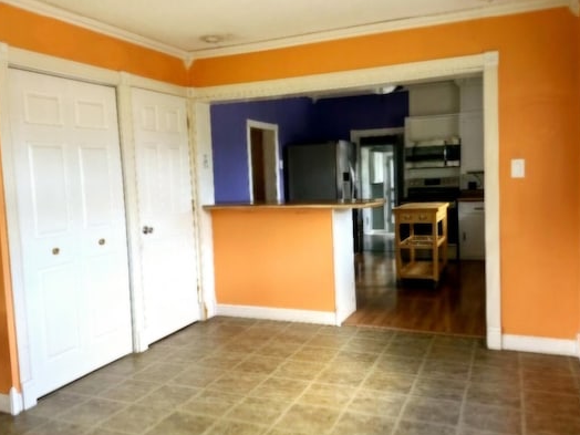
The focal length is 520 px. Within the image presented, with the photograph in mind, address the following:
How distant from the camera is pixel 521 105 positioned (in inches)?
131

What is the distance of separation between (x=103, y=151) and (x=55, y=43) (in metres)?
0.71

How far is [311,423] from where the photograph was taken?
8.45 feet

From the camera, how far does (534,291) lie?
3423 millimetres

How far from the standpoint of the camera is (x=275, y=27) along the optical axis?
363 centimetres

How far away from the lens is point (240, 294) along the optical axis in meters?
4.56

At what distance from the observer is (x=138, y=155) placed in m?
3.72

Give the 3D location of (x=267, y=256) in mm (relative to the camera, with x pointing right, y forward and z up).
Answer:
(-196, 4437, -333)

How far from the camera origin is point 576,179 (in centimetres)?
323

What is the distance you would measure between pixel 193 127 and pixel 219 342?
1772 millimetres

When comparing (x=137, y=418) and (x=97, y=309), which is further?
(x=97, y=309)

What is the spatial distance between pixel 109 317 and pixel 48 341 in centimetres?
52

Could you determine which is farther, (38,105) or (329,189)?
(329,189)

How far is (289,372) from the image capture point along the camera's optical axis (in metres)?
3.26

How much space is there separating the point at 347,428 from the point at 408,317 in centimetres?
197

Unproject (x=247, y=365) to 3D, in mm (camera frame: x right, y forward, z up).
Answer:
(-281, 3394, -976)

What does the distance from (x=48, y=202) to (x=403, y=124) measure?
582 cm

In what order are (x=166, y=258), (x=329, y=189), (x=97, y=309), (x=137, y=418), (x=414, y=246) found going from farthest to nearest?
(x=329, y=189), (x=414, y=246), (x=166, y=258), (x=97, y=309), (x=137, y=418)

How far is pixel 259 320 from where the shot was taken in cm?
443

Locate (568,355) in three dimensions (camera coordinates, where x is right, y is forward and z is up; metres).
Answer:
(1.79, 3.33, -0.89)

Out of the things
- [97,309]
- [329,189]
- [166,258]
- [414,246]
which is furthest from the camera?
[329,189]

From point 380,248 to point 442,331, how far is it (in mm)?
3990
